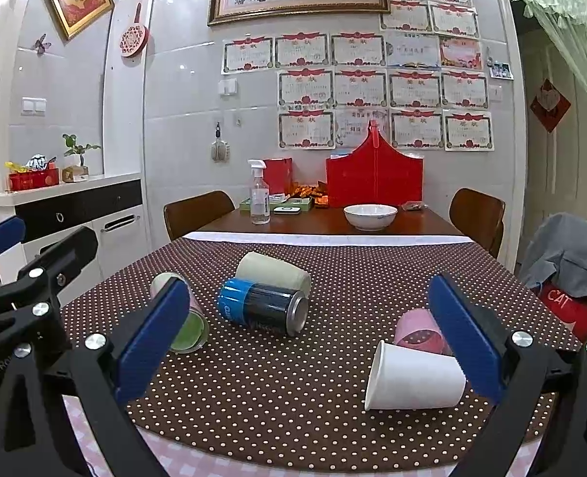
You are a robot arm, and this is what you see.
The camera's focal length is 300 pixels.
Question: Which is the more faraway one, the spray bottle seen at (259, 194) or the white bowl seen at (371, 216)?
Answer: The spray bottle.

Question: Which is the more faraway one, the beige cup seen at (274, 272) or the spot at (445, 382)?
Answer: The beige cup seen at (274, 272).

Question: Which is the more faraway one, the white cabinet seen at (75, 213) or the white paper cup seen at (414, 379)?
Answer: The white cabinet.

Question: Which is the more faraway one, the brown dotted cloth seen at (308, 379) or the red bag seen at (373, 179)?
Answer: The red bag.

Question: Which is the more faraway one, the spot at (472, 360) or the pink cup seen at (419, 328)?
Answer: The pink cup seen at (419, 328).

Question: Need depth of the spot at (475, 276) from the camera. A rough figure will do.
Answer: 51 centimetres.

